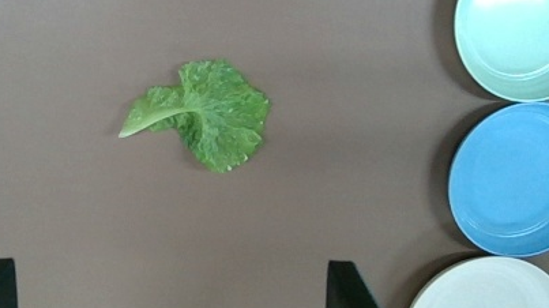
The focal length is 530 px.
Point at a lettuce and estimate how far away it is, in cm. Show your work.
Pixel: (203, 113)
Edges: (148, 90), (261, 132)
Size in the image = sqrt((261 - 148)^2 + (132 - 90)^2) = 121 px
Real size: about 14.2 cm
Distance from the camera = focal length * real size / size in the image = 530 * 14.2 / 121 = 62.2 cm
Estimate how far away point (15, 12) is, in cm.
59.6
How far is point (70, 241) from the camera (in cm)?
64.2
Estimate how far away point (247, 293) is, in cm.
67.0
